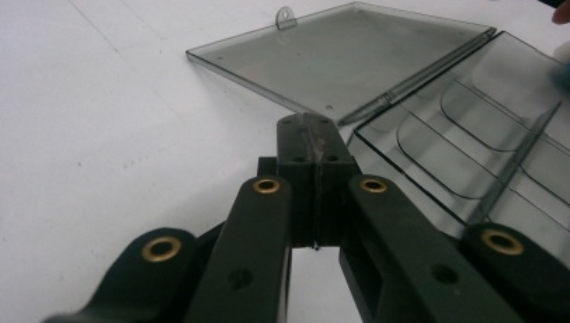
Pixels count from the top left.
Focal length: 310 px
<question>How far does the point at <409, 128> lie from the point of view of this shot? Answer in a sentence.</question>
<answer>The range from the camera to the point at <409, 128> is 198mm.</answer>
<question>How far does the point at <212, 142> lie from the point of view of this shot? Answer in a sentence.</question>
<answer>The range from the camera to the point at <212, 142> is 160mm.</answer>
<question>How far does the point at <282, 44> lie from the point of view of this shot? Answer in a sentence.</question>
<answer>The range from the camera to the point at <282, 44> is 229mm.</answer>
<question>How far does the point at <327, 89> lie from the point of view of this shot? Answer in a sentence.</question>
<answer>The range from the camera to the point at <327, 89> is 207mm.</answer>
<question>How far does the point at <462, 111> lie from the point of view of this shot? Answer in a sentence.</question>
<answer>The range from the camera to the point at <462, 111> is 222mm.</answer>
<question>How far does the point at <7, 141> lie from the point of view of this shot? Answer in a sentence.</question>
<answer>The range from the camera to the point at <7, 141> is 137mm.</answer>
